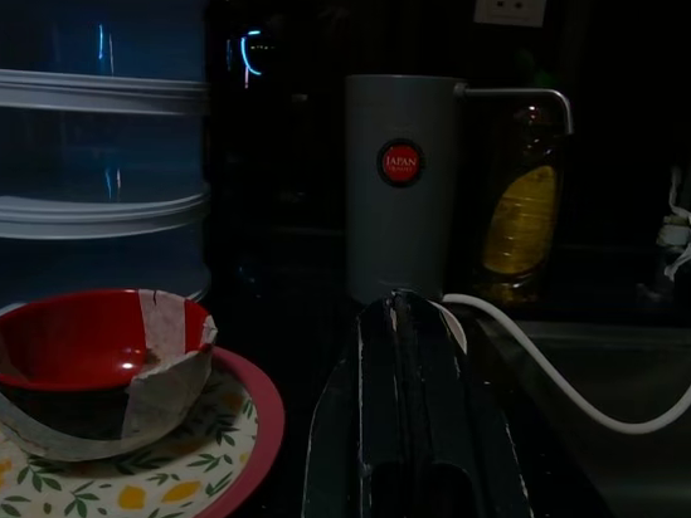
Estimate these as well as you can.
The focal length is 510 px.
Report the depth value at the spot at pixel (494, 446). around 2.8 in
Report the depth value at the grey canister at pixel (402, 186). around 19.3 in
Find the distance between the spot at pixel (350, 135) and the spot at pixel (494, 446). around 18.3 in
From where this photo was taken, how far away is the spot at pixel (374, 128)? around 19.0 in
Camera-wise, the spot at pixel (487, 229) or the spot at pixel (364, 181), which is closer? the spot at pixel (364, 181)
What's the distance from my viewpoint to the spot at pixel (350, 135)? around 20.1 in
